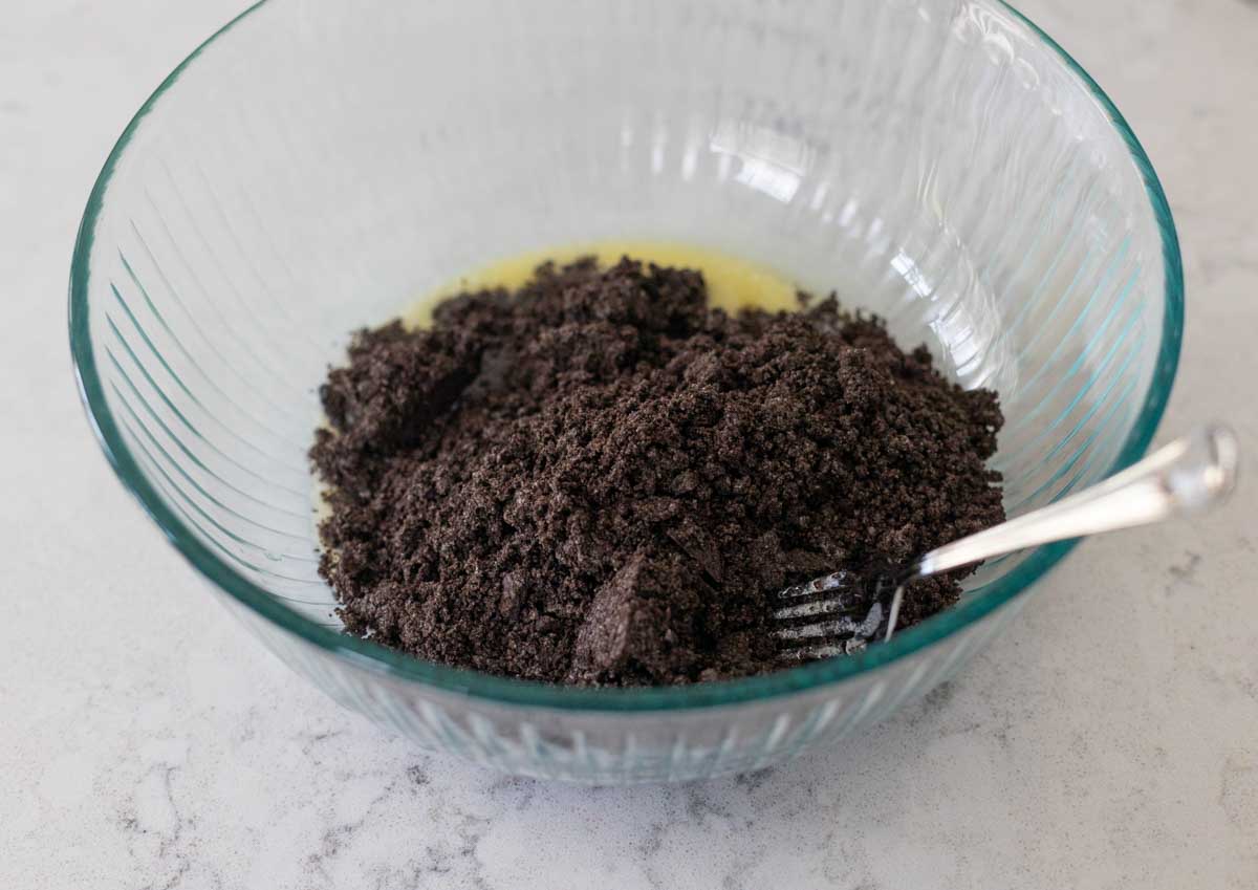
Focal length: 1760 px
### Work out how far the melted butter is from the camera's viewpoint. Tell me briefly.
493 millimeters from the camera.

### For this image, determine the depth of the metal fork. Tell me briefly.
It's roughly 338 millimeters from the lens.

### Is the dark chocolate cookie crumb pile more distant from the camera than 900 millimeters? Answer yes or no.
No.

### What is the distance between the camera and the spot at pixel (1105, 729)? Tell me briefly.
I'd estimate 407 millimeters.

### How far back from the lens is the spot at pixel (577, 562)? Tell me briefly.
The depth is 380 millimeters.

